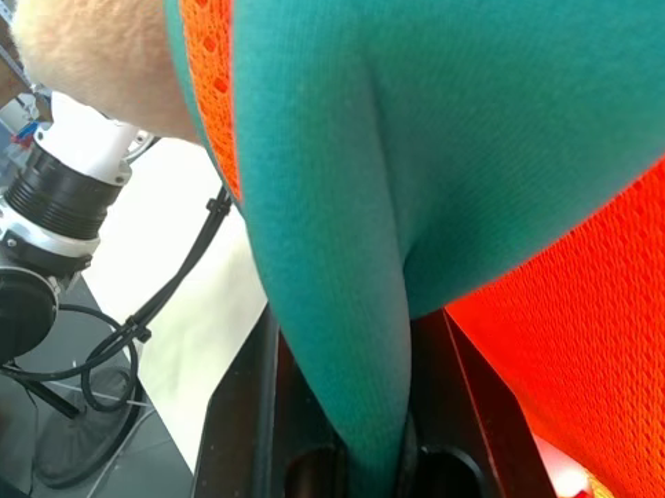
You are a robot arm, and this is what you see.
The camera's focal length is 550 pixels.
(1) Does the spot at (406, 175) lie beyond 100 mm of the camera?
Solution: no
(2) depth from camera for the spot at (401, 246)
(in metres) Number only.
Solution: 0.063
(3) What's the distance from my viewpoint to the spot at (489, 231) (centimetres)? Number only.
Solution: 6.4
